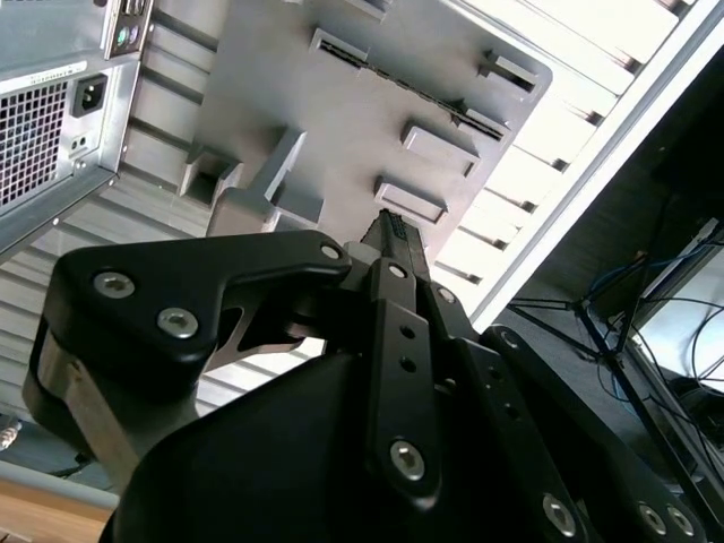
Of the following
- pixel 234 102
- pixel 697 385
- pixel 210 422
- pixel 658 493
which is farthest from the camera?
pixel 697 385

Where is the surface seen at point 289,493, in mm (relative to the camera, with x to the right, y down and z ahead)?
(-10, 31, 61)

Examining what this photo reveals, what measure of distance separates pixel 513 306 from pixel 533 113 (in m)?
1.03

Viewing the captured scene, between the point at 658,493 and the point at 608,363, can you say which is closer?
the point at 658,493

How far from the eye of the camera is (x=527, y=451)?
7.7 centimetres

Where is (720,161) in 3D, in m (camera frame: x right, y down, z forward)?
(0.831, -0.247, 1.025)

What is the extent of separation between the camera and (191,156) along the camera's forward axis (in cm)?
32.3

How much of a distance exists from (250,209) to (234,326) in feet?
0.42

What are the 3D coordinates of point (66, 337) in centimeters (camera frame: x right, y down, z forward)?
(-4.9, 1.2, 7.4)

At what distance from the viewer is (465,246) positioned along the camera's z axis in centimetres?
38.6

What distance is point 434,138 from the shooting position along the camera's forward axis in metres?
0.32

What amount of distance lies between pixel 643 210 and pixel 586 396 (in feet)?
2.35

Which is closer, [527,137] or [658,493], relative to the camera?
[658,493]

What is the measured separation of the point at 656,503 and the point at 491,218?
0.31m

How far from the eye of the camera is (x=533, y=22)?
11.57 inches

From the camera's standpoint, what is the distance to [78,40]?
9.08 inches

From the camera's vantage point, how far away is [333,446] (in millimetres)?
71

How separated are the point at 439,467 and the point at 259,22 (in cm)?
31.1

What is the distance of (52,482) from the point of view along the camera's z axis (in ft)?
2.73

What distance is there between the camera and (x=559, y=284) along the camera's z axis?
1357 millimetres

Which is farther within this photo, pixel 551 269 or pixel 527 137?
pixel 551 269

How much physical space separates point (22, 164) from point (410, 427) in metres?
0.29

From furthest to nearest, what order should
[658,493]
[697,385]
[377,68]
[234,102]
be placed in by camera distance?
[697,385] > [234,102] > [377,68] > [658,493]
